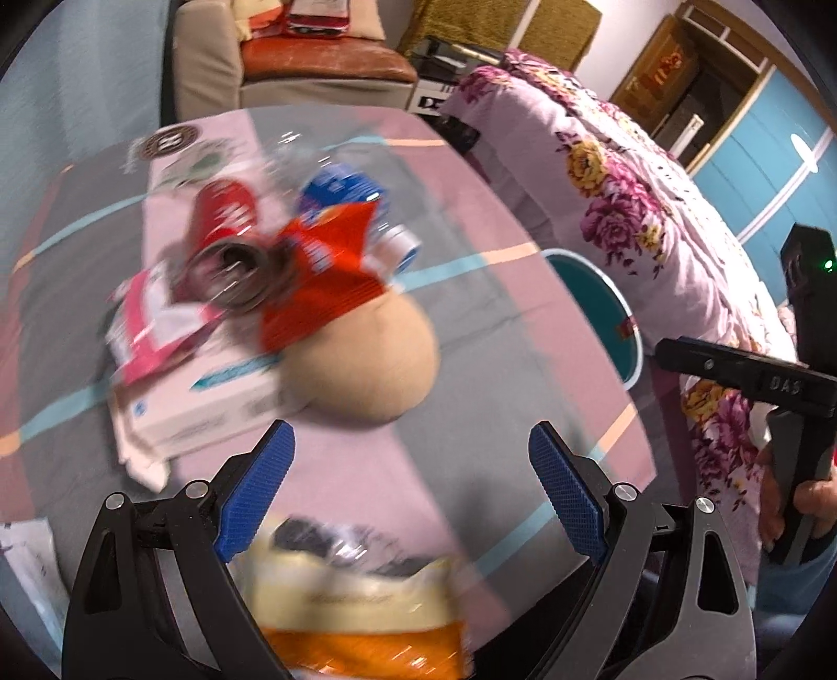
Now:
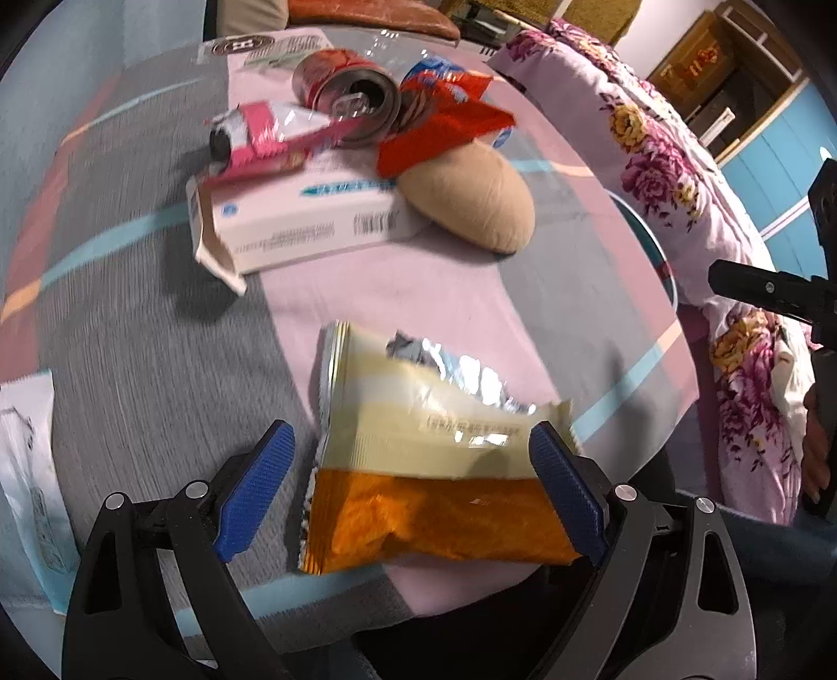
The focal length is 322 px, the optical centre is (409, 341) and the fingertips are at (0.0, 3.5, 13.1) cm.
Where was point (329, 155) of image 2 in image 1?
[220, 330]
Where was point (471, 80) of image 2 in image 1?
[350, 219]
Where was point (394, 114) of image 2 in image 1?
[274, 271]
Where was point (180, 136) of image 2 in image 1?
[103, 288]
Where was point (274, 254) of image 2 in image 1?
[184, 443]
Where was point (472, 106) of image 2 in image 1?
[336, 274]
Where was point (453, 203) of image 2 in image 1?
[327, 387]
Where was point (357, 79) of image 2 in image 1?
[223, 250]
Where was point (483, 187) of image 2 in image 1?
[358, 365]
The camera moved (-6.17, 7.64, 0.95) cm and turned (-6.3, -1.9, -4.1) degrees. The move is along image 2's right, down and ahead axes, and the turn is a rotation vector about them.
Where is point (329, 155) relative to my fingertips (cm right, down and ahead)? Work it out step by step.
Same point in image 1: (220, 330)
Lens distortion: too large to triangulate
Depth by eye ≈ 16.5 cm
Right of the camera ≈ -4.8 cm
Down from the camera ≈ -11.1 cm
Offset = (right, down, depth) - fingertips = (-4.8, -11.1, 16.5) - (0.0, 3.5, 13.1) = (-4.8, -14.6, 3.4) cm
Is that point where the fingertips would close? no
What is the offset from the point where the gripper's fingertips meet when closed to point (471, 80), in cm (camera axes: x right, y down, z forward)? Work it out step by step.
Same point in image 1: (350, 219)
Lens distortion: too large to triangulate
Depth by eye ≈ 15.6 cm
Right of the camera ≈ 4.0 cm
Down from the camera ≈ -17.0 cm
Offset = (right, down, depth) - fingertips = (4.0, -17.0, 15.6) - (0.0, 3.5, 13.1) = (4.0, -20.5, 2.5) cm
Is that point where the fingertips would close? no
